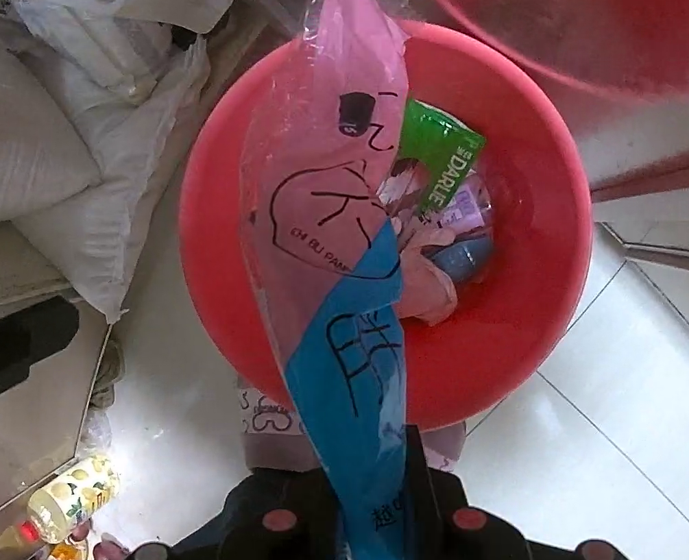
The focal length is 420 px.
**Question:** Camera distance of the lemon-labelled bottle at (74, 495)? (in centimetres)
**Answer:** Somewhere near 52.5 cm.

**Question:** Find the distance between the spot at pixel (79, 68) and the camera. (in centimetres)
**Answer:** 25.7 cm from the camera.

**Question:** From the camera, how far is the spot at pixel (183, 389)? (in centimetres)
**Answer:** Roughly 51.4 cm.

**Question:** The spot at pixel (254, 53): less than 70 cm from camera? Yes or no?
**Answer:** yes

